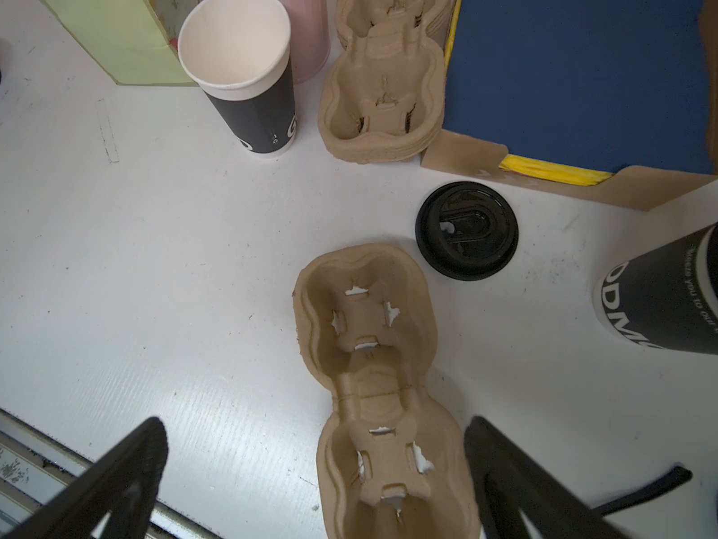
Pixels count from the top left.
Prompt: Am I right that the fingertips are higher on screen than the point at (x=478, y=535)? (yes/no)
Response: yes

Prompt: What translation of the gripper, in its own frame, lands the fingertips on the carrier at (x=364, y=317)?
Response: right by 4.7 centimeters / down by 8.0 centimeters / forward by 16.3 centimeters

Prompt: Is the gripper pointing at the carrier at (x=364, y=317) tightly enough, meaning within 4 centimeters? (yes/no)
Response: no

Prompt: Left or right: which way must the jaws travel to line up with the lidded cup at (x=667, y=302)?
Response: right

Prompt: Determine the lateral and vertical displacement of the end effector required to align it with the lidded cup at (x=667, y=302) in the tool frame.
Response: right by 22.6 centimeters / down by 2.1 centimeters

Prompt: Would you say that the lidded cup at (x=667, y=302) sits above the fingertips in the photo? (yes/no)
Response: yes

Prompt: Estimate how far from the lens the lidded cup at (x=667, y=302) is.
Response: 19.2 centimeters

